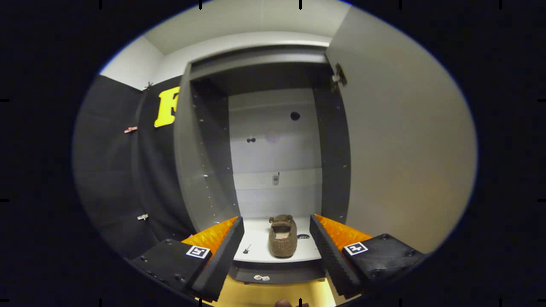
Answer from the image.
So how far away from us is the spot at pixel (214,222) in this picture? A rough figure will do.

31 centimeters

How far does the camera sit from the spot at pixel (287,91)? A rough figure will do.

48 centimeters

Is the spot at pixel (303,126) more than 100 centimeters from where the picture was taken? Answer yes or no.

No

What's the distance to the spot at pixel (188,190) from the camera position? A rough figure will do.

24 centimeters

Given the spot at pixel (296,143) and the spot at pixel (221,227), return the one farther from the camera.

The spot at pixel (296,143)

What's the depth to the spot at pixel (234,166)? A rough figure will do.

53 centimeters

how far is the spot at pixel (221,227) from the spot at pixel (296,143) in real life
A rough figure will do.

44 centimeters

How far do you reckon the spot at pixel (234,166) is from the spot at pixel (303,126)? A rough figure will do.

31 centimeters

